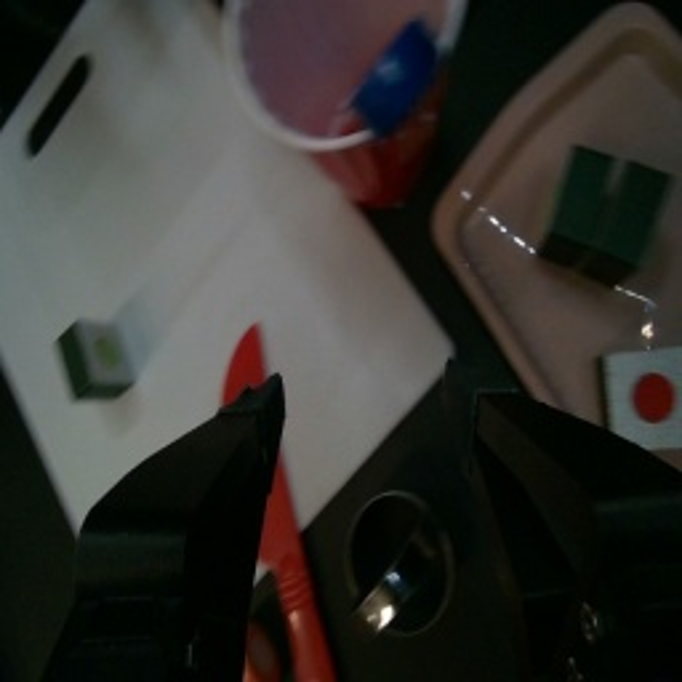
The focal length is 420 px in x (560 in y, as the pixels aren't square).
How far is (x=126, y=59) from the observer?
12.72 inches

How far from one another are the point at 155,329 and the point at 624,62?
316 millimetres

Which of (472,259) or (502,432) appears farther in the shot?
(472,259)

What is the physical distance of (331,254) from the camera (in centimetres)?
26.5

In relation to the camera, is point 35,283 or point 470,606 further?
point 35,283

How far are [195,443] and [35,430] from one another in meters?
0.31

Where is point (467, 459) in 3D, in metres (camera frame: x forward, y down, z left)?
(0.128, 0.027, -0.038)

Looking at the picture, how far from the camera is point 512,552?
0.11m

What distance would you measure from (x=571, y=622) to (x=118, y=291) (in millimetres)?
319

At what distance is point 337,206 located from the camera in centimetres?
26.7

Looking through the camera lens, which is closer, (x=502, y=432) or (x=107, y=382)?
(x=502, y=432)

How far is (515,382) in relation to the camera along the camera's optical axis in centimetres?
23.2

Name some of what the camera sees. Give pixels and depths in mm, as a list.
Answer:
- pink tray (520, 174): 237 mm

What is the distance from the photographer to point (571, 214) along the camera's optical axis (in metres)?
0.20

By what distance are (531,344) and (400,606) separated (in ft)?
0.41

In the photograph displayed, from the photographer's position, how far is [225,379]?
0.28m

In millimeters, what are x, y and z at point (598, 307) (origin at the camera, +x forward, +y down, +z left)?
(222, -14, -137)

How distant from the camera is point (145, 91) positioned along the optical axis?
0.32 m
